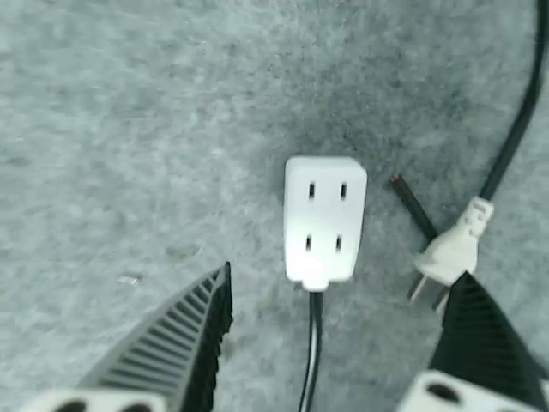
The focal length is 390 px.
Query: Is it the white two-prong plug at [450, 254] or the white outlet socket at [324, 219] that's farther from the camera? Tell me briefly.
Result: The white two-prong plug is further.
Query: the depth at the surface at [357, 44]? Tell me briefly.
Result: Roughly 13.3 cm from the viewpoint.
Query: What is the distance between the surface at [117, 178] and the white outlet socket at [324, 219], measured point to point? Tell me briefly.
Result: Roughly 8.1 cm.
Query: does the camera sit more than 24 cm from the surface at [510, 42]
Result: Nope.
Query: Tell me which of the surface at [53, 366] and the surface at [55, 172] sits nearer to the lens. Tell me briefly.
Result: The surface at [55, 172] is closer.
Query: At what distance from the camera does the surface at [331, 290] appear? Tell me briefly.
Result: The depth is 16.7 cm.
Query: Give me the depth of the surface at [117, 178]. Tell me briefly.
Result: 15.1 cm from the camera.
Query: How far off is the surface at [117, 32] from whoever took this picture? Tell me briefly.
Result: Looks like 13.5 cm.
